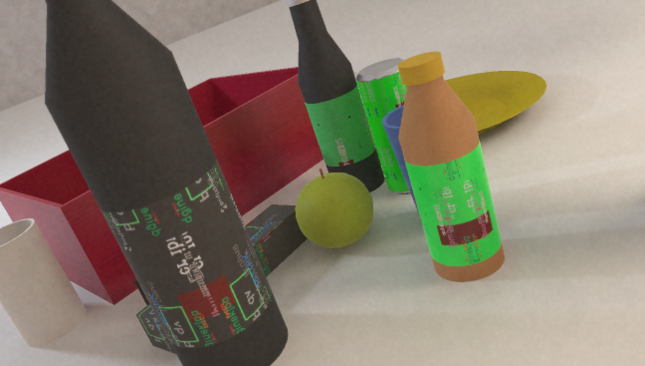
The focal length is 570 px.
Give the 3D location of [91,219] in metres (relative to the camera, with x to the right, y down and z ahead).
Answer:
(-0.235, 0.037, 0.568)

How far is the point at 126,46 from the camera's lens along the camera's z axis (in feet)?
1.117

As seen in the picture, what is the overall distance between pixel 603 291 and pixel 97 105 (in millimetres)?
347

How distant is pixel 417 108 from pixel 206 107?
60.5 centimetres

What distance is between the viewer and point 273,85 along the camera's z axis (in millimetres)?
843

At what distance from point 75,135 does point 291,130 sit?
1.369 feet

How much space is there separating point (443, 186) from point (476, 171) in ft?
0.085

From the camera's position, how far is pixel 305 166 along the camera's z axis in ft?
2.514

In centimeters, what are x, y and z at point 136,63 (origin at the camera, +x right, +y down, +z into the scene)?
(-11.1, -7.2, 34.0)

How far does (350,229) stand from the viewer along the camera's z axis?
522 millimetres

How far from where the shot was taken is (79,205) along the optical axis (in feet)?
1.833

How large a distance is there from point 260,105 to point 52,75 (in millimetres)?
379

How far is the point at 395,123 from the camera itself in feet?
1.762

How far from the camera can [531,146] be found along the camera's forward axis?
0.627 m

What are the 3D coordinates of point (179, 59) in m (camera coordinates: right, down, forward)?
(-0.613, -0.530, 2.446)

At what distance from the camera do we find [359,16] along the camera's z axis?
6.068 feet

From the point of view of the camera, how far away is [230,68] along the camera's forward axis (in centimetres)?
176.9
